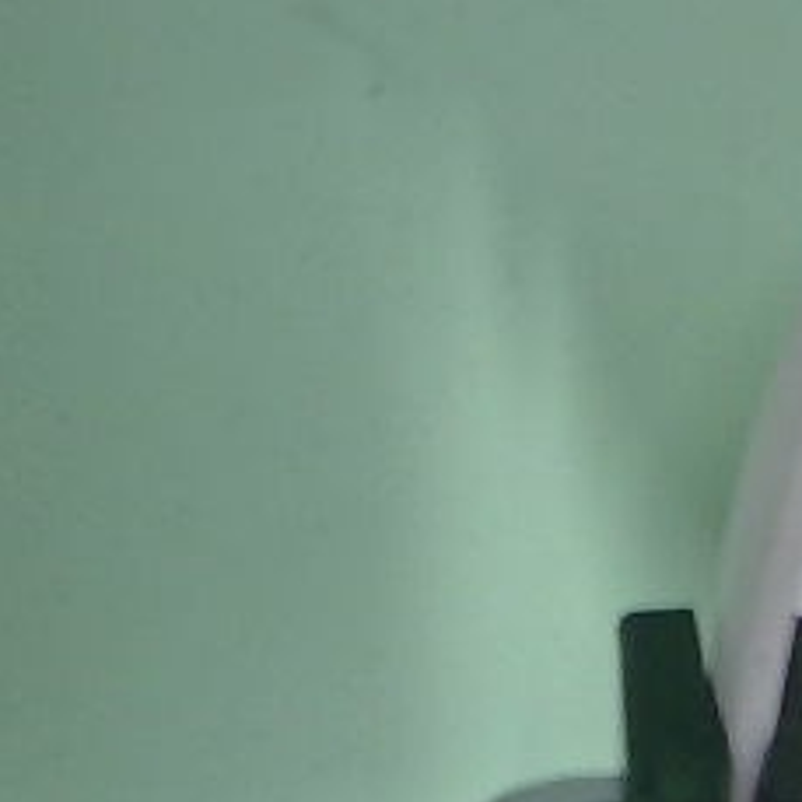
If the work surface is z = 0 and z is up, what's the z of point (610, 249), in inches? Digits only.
0.0

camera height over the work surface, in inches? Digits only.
7.9

